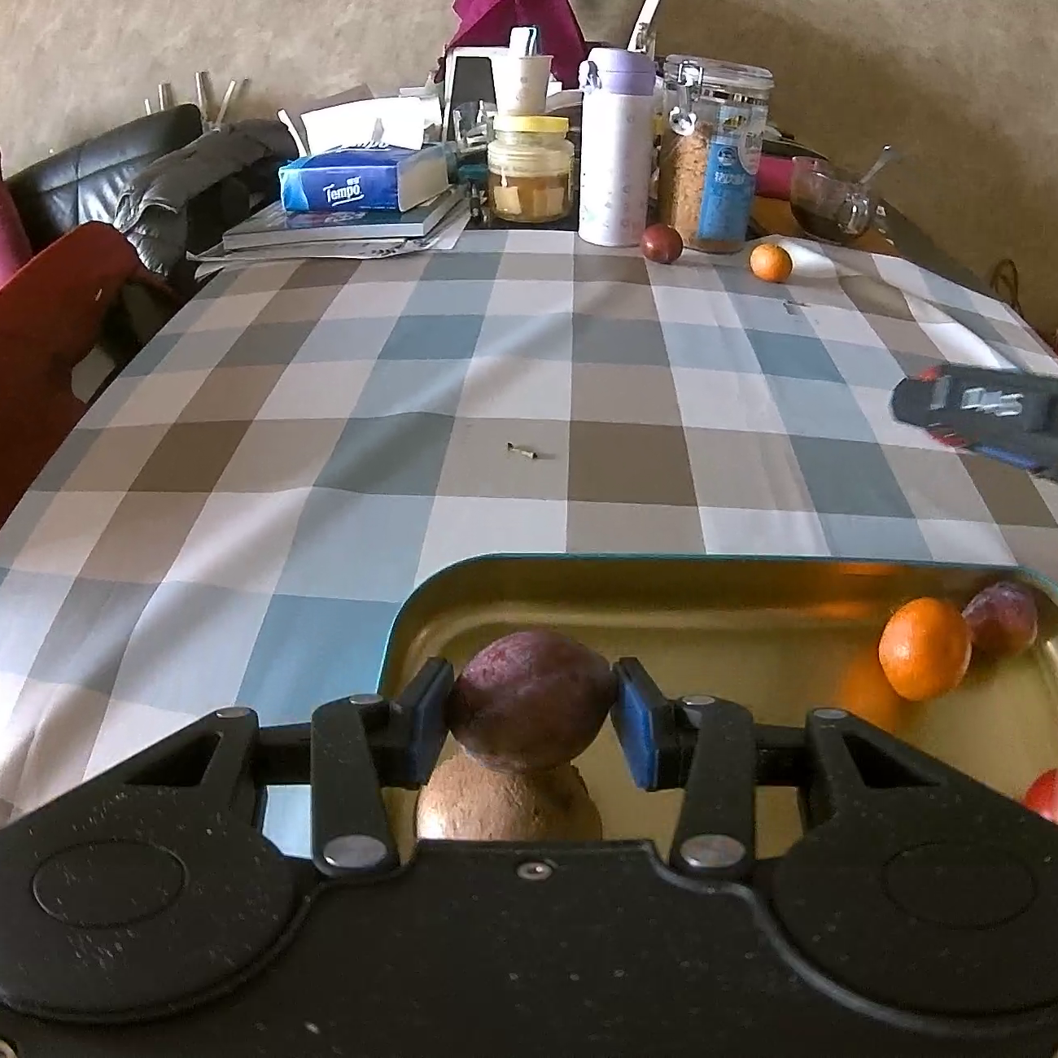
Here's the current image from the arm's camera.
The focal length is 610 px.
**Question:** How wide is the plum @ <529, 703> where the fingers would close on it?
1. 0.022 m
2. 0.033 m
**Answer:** 2.

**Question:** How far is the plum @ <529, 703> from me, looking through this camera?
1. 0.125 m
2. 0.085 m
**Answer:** 1.

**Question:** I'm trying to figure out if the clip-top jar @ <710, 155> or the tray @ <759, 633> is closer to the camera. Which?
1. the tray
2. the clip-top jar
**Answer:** 1.

